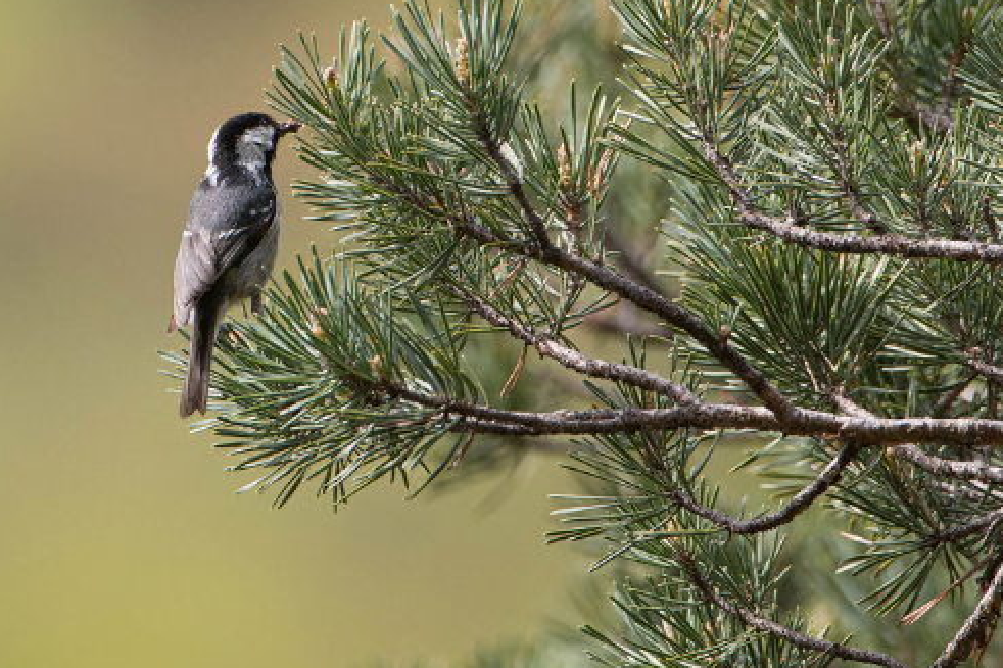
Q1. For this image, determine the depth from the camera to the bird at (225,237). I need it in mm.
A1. 547 millimetres

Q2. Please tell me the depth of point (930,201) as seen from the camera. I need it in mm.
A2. 382 millimetres

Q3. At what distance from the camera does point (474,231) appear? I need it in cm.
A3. 38.4 centimetres

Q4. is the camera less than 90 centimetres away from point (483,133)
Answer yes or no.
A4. Yes

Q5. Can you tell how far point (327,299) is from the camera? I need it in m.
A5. 0.399 metres

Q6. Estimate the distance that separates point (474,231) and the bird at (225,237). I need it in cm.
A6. 18.1 centimetres

